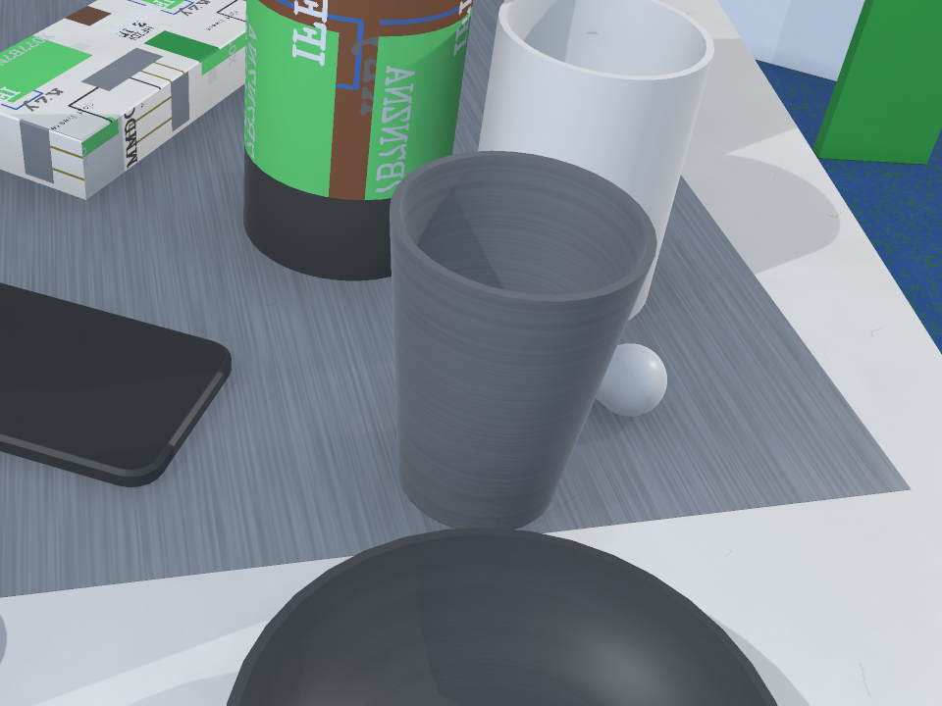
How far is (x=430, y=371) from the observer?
14.43 inches

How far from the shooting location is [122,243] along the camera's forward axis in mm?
511

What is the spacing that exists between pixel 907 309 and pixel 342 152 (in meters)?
0.26

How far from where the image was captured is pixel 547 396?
36.4 cm

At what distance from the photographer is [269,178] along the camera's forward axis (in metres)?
0.49

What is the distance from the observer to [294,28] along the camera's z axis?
44.6 cm

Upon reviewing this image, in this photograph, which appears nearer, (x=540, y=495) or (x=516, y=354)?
(x=516, y=354)

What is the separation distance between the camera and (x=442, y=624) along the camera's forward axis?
0.36 meters

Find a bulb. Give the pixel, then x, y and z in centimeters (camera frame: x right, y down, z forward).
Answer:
(633, 380), at (6.0, 1.0, 44.8)

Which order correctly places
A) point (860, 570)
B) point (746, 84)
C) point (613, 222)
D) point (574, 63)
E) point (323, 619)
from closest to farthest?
point (323, 619), point (613, 222), point (860, 570), point (574, 63), point (746, 84)

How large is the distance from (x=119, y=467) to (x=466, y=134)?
0.946 feet

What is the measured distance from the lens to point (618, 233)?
386 mm

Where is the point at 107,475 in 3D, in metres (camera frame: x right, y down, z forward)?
(-0.120, 0.040, 0.402)

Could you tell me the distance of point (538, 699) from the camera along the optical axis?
1.171 ft

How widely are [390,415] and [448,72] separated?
13.6 cm

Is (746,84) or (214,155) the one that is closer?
(214,155)

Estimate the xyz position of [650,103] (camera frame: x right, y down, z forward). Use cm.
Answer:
(6.5, -9.0, 44.0)

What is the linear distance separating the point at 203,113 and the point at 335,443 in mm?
239
